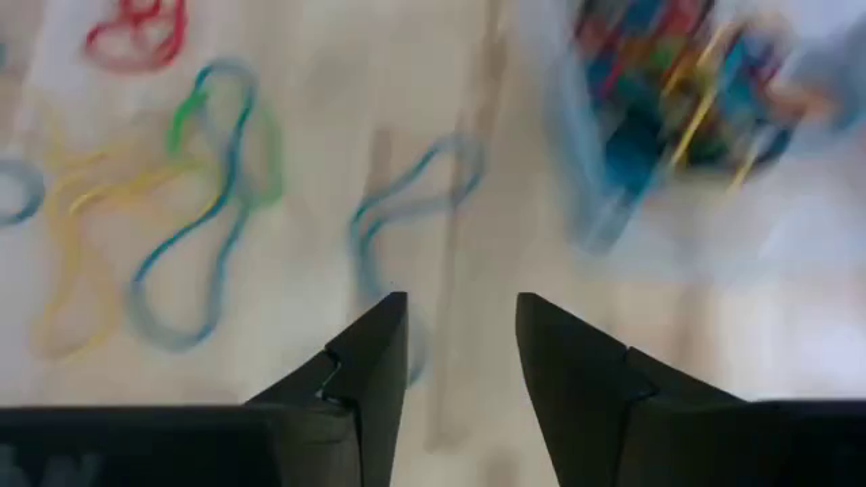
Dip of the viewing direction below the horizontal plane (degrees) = 79
